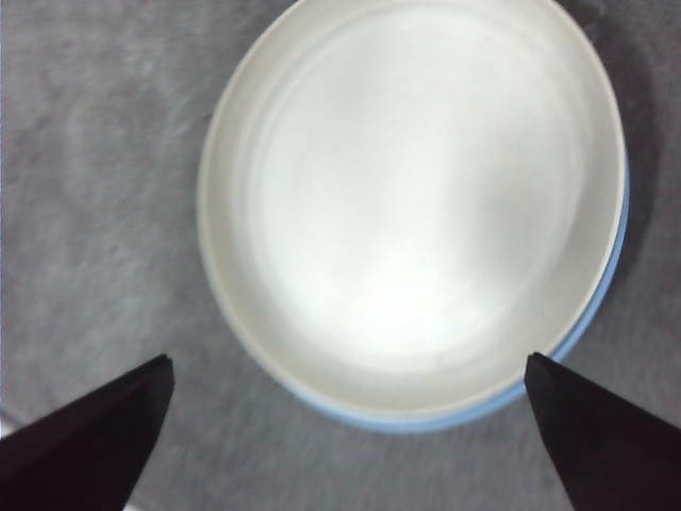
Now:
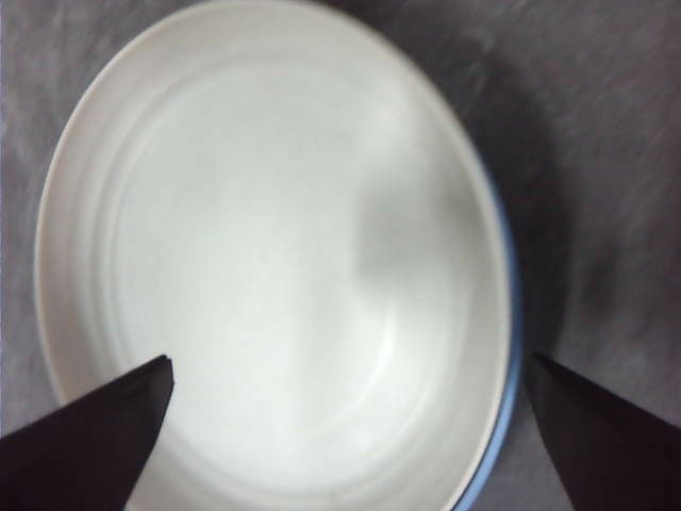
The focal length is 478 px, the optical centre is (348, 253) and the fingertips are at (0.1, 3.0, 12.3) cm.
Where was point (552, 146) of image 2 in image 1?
[651, 86]
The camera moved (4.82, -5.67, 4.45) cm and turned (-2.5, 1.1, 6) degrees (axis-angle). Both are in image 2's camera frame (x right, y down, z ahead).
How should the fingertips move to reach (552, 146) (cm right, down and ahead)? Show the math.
Match in image 1: (651, 86)
Lens distortion: small
Without the rotation = (651, 86) rotated by (2.5, -1.1, -6) degrees = (623, 34)
Parallax in y = 34 - 146 = -112 px
Pixels from centre = 34 - 253 = -219 px
Depth = (focal length · move down - pixels from centre · move ahead) / parallax = (478 · (-5.67) - (-219) · 4.45) / (-112) = (-2710.26 - (-974.55)) / (-112) = -1735.71 / (-112) = 15.5 cm
Right of the camera = (x - centre x) · depth / focal length = (552 - 348) · 15.5 / 478 = 6.6 cm
Down from the camera = (y - centre y) · depth / focal length = (146 - 253) · 15.5 / 478 = -3.5 cm
From the fingertips = (right, down, depth) - fingertips = (6.6, -3.5, 15.5) - (0.1, 3.0, 12.3) = (6.5, -6.5, 3.2) cm
If I closed now, would that point be between the fingertips? no
